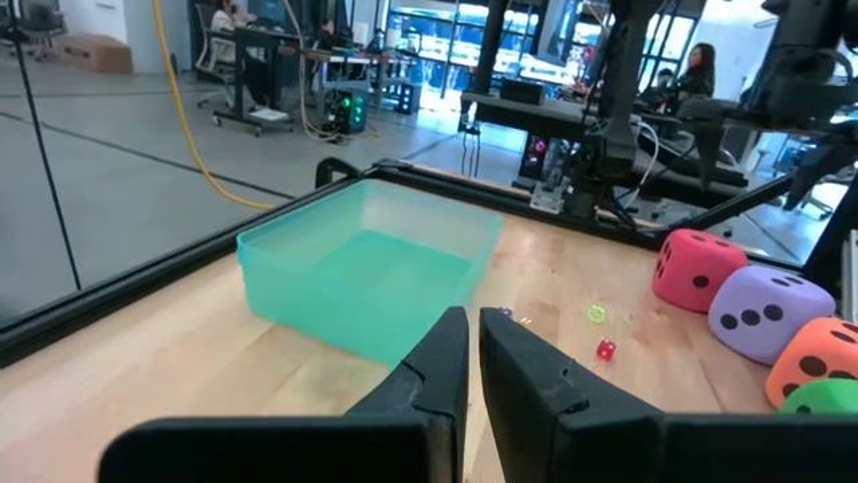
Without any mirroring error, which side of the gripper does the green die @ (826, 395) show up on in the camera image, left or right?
right
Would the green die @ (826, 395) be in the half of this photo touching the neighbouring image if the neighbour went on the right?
yes
